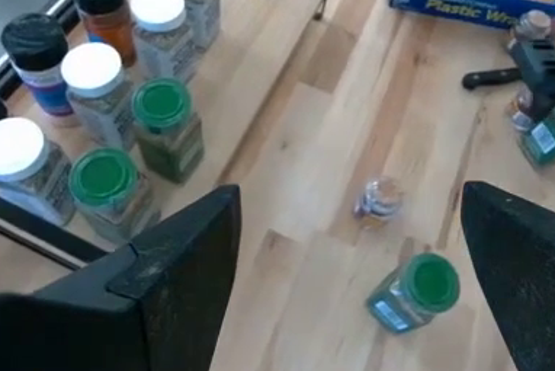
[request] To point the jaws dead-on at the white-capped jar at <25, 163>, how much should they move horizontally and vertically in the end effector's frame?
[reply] The in-plane displacement from the gripper axis to the white-capped jar at <25, 163> amounts to 0.201m to the left and 0.080m down.
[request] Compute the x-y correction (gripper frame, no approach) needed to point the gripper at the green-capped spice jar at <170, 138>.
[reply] The gripper should go 0.115m to the left and 0.082m down.
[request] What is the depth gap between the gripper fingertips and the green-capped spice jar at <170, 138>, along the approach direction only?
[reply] 0.243m.
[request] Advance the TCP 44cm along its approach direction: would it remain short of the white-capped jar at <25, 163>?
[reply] No.
